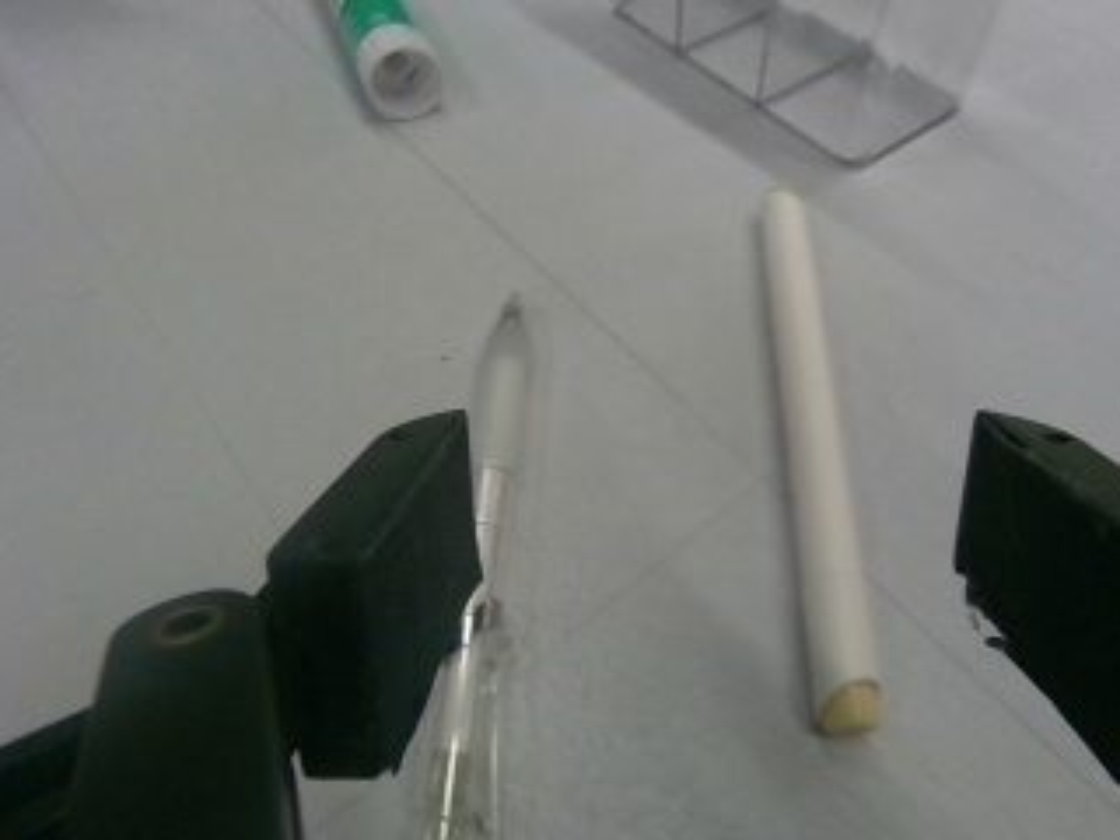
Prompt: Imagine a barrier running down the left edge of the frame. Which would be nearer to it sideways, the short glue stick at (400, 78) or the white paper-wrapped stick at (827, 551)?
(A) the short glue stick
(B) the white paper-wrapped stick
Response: (A) the short glue stick

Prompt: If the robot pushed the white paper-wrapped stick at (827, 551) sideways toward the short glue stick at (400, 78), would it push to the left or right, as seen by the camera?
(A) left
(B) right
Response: (A) left

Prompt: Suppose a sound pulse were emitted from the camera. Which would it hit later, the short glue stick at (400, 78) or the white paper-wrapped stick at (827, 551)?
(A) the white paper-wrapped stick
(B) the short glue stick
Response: (B) the short glue stick

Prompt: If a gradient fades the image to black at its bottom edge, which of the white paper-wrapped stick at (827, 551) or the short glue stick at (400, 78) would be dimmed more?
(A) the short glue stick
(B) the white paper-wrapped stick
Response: (B) the white paper-wrapped stick

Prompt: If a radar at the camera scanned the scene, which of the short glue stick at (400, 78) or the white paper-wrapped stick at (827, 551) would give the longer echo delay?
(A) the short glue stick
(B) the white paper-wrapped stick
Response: (A) the short glue stick

